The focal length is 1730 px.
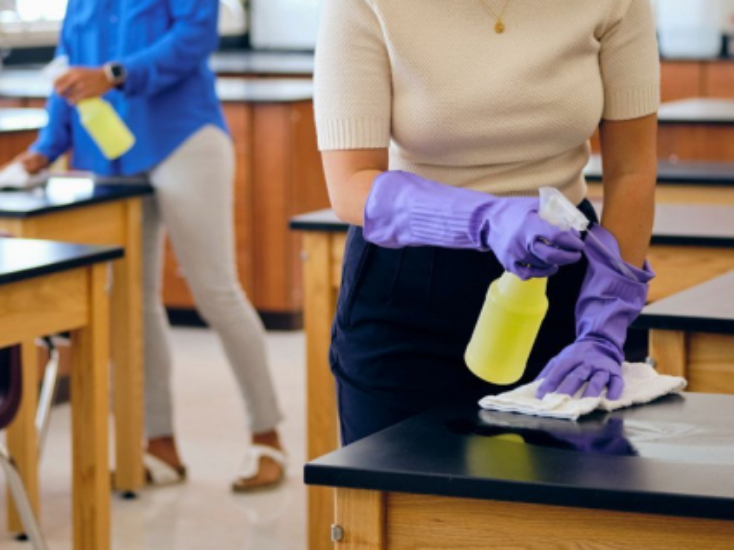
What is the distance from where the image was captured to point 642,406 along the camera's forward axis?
1.82 meters

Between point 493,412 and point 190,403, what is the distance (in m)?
3.16

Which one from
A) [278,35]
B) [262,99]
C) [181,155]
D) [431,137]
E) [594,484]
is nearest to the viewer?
[594,484]

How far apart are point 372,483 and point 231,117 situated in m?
4.48

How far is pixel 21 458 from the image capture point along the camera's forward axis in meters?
3.46

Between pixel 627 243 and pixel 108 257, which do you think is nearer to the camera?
pixel 627 243

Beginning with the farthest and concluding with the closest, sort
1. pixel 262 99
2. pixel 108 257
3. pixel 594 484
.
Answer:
pixel 262 99 → pixel 108 257 → pixel 594 484

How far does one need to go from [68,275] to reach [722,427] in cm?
152

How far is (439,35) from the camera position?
6.31 feet

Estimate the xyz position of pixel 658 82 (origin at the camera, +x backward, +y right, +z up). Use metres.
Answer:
(-1.99, 0.33, 0.22)

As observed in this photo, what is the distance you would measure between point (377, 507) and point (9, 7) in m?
6.47

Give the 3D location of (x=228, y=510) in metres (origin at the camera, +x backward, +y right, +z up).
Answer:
(-3.79, -0.30, -0.52)

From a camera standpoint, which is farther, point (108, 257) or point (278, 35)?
point (278, 35)

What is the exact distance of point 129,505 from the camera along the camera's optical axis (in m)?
3.84

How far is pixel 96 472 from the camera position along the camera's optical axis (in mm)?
3079

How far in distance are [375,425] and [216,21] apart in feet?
6.68

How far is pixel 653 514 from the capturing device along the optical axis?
4.93 ft

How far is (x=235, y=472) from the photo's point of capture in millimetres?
4106

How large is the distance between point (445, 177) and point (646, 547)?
591mm

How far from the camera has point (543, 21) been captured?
1923 mm

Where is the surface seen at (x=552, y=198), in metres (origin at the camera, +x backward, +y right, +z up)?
(-1.64, 0.18, 0.07)

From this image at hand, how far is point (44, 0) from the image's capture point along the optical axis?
323 inches
